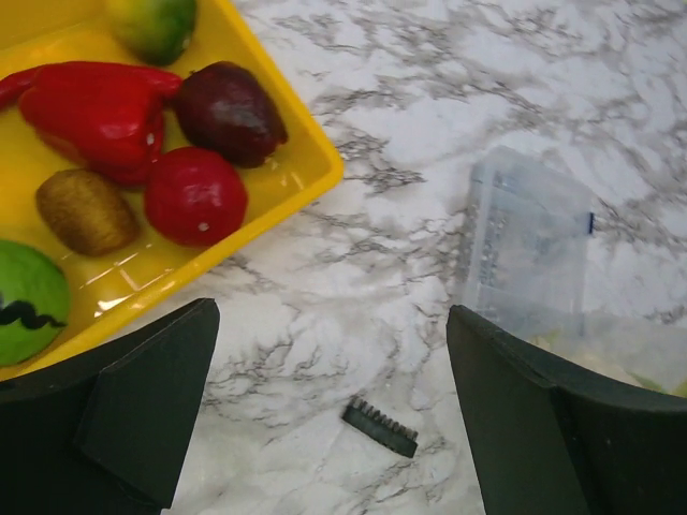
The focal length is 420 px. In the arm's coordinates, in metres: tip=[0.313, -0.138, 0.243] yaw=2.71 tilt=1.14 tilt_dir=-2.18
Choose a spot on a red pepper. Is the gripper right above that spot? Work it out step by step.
Red pepper: at (91, 107)
Where the gripper would land: (243, 342)
Offset right in the picture ≈ -0.119 m
Offset up in the picture ≈ 0.150 m
Picture right, in the arm's axes = (cos(yaw), sin(yaw)) = (cos(2.71), sin(2.71)) = (-0.908, 0.418)
Picture up, in the arm's axes = (-sin(yaw), cos(yaw)) = (-0.418, -0.908)
Move = offset right × picture right + offset up × picture up = -0.119 × (-0.908, 0.418) + 0.150 × (-0.418, -0.908) = (0.045, -0.186) m
Target = tip + move = (0.313, -0.138) + (0.045, -0.186) = (0.358, -0.324) m
Length of the move = √(0.045² + (-0.186)²) = 0.191 m
Lined up (within 0.02 m)? 0.191 ≥ 0.02, so no
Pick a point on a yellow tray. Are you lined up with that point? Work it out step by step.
Yellow tray: at (322, 160)
Where the gripper would land: (243, 342)
Offset right in the picture ≈ 0.048 m
Offset up in the picture ≈ 0.145 m
Picture right, in the arm's axes = (cos(yaw), sin(yaw)) = (cos(2.71), sin(2.71)) = (-0.908, 0.418)
Picture up, in the arm's axes = (-sin(yaw), cos(yaw)) = (-0.418, -0.908)
Move = offset right × picture right + offset up × picture up = 0.048 × (-0.908, 0.418) + 0.145 × (-0.418, -0.908) = (-0.104, -0.112) m
Target = tip + move = (0.313, -0.138) + (-0.104, -0.112) = (0.209, -0.250) m
Length of the move = √((-0.104)² + (-0.112)²) = 0.153 m
Lined up (within 0.02 m)? 0.153 ≥ 0.02, so no
